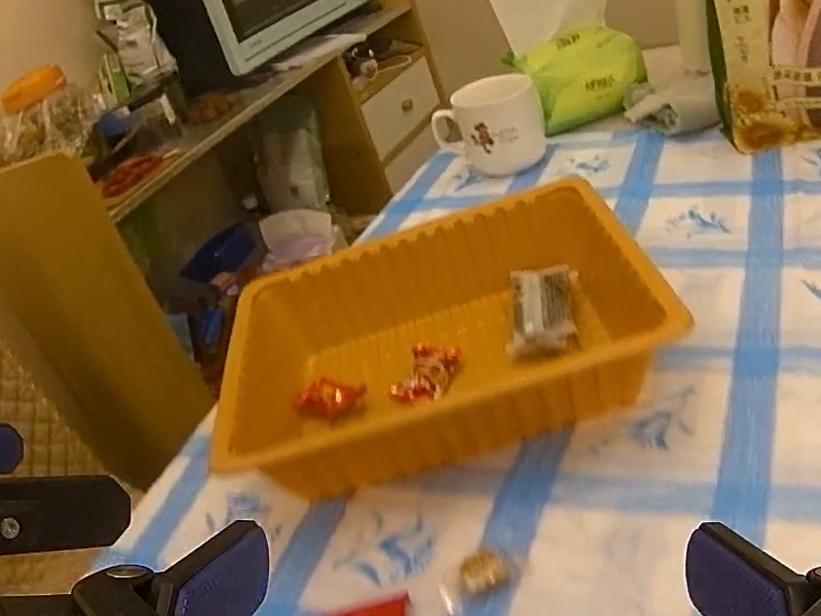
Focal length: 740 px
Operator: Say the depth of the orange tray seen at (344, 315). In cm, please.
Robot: ~55.7 cm
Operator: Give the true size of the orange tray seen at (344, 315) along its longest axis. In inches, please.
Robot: ~10.9 in
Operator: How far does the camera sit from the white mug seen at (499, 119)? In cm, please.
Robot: ~68.4 cm
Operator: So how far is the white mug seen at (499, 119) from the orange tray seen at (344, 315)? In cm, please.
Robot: ~26.3 cm
